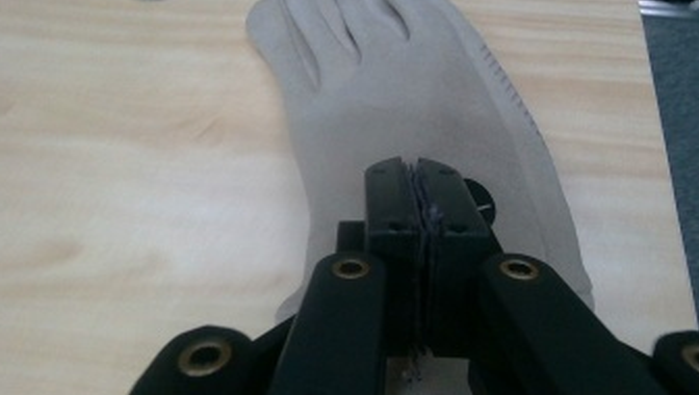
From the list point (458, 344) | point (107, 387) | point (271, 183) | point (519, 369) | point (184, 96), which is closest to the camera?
point (519, 369)

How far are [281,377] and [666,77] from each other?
1230 mm

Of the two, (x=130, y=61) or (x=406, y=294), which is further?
(x=130, y=61)

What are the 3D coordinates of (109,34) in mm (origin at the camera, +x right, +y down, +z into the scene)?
(-125, -85, 234)

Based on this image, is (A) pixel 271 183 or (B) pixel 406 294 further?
(A) pixel 271 183

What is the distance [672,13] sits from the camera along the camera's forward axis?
3.526 ft

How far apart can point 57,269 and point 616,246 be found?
8.25 inches

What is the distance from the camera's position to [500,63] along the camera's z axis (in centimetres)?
20.2

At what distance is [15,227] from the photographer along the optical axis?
188 mm

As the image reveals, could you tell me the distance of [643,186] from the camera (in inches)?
6.67

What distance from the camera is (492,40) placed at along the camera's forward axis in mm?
209

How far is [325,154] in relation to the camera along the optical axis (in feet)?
0.590

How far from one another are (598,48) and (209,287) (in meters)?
0.197

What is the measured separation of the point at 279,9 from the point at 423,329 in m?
0.193

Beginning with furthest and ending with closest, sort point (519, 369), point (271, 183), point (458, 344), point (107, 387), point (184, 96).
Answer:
1. point (184, 96)
2. point (271, 183)
3. point (107, 387)
4. point (458, 344)
5. point (519, 369)

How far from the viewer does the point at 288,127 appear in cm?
19.6

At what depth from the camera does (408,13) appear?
20.3cm

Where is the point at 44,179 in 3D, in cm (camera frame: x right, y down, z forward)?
(-13.1, -0.8, 19.7)

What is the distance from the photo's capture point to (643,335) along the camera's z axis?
0.480 feet

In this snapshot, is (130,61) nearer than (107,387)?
No

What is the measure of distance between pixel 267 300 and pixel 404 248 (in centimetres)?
9.8

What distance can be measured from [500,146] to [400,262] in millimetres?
105

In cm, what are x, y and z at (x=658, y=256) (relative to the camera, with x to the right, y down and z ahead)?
(11.0, 2.1, 15.7)
